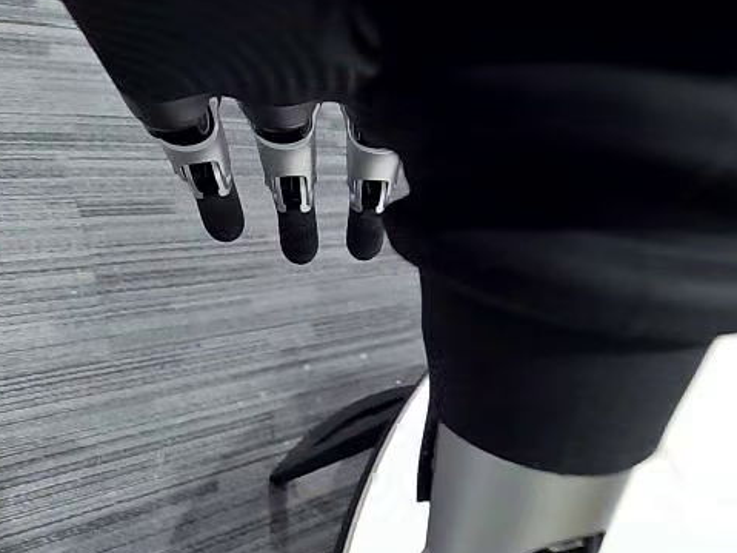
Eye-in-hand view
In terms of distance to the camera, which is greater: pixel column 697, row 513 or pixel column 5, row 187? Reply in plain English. Comparing pixel column 697, row 513 with pixel column 5, row 187, the object at greater depth is pixel column 5, row 187.
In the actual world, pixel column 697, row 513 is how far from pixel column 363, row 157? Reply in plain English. Pixel column 363, row 157 lies at a distance from pixel column 697, row 513 of about 17.3 in.
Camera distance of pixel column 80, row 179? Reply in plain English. By my estimate, pixel column 80, row 179 is 27.8 in from the camera.
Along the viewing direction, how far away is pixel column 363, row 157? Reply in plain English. By my estimate, pixel column 363, row 157 is 6.2 in from the camera.
